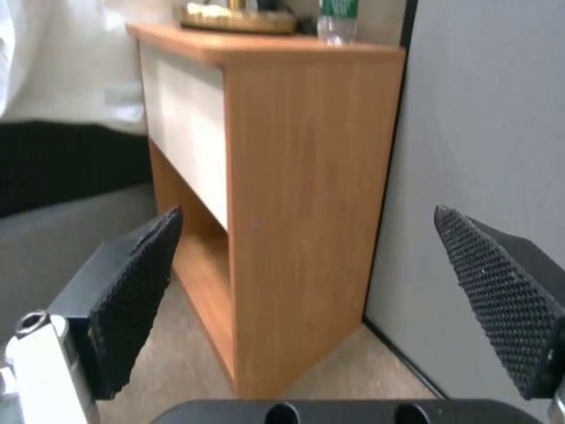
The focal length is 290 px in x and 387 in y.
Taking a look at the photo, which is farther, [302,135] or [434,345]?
[434,345]

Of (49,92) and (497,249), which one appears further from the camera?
(49,92)

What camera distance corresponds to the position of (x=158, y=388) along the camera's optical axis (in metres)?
0.502

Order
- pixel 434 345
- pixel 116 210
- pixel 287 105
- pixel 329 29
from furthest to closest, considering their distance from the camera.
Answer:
1. pixel 116 210
2. pixel 434 345
3. pixel 329 29
4. pixel 287 105

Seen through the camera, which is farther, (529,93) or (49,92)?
(49,92)

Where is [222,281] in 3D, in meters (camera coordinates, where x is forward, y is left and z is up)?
(0.612, 0.131, -0.114)

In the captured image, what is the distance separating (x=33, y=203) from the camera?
0.541 m

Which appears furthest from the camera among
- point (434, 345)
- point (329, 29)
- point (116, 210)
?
point (116, 210)

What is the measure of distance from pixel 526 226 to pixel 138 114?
0.665 metres

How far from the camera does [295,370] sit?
1.703ft

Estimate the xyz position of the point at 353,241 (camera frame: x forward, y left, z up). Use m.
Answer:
(0.508, -0.124, -0.041)

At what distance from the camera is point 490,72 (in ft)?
1.195

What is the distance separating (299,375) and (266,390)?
0.251 feet

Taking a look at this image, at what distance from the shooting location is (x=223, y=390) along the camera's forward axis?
0.512 m

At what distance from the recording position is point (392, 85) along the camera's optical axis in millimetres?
440

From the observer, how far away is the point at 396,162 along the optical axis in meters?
0.499

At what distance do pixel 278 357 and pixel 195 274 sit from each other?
252 millimetres

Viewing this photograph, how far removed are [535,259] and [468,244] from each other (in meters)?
0.019

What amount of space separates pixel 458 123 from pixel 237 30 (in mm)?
347

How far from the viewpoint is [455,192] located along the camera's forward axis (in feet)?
1.402

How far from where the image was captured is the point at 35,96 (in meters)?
0.466

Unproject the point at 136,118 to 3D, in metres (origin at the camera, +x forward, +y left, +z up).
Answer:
(0.580, 0.299, 0.142)

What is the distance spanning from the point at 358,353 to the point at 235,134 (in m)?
0.446
